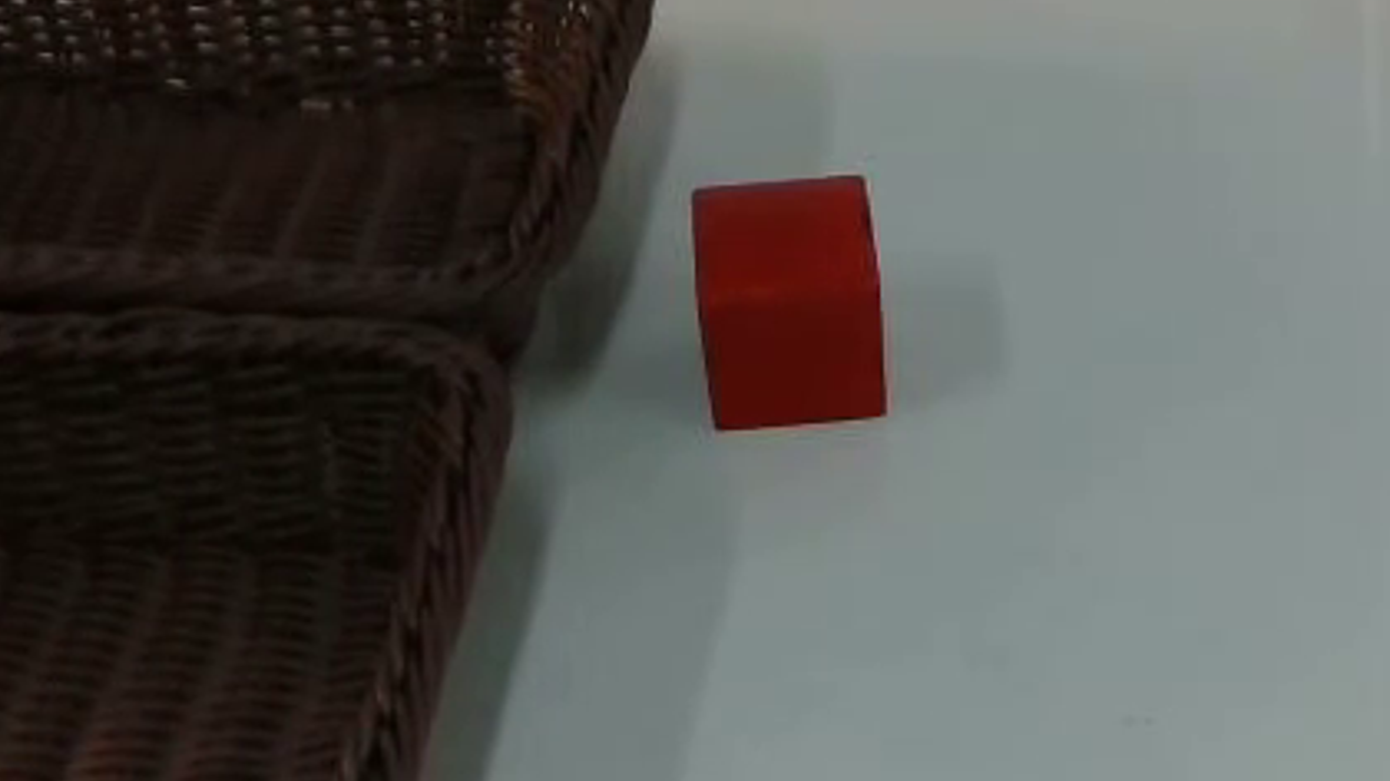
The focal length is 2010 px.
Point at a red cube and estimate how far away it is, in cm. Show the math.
Pixel: (789, 302)
Opposite edges: (780, 183), (799, 424)
Size in pixels = sqrt((799 - 780)^2 + (424 - 183)^2) = 242 px
True size ≈ 6.7 cm
Depth = focal length * true size / size in pixels = 2010 * 6.7 / 242 = 55.6 cm
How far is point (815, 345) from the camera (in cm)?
55.2
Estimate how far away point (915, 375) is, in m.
0.59
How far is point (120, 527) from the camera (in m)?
0.54
